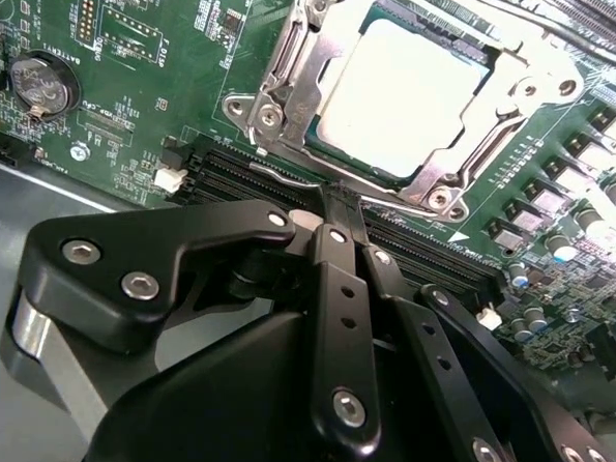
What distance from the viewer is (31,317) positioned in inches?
2.87

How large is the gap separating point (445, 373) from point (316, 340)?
28 mm

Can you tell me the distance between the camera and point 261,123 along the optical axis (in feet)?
0.467

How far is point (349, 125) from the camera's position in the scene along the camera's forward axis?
0.138m

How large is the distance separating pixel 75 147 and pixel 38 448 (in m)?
0.107

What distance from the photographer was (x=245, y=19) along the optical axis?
0.128 m

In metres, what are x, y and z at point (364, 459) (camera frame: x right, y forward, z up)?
(0.009, 0.062, -0.035)

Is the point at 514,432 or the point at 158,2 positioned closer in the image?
the point at 514,432

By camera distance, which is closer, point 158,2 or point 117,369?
point 117,369

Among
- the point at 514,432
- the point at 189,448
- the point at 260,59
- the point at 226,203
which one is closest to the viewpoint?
the point at 189,448

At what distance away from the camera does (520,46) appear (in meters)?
0.122

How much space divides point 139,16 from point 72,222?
0.085 m

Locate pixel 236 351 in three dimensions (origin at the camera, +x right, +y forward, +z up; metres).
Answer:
(-0.013, 0.075, -0.022)

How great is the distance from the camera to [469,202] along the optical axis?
16.0 centimetres

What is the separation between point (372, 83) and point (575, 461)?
0.108 meters

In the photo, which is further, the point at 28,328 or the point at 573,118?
the point at 573,118

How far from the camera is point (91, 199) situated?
0.173 metres

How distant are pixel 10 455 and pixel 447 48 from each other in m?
0.167

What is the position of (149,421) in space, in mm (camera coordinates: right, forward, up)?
(-22, 56, -26)

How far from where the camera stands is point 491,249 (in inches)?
6.83

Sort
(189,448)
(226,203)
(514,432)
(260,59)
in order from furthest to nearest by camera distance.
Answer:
(260,59)
(226,203)
(514,432)
(189,448)

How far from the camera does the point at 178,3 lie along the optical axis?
0.127m

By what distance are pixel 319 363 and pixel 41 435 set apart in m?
0.094
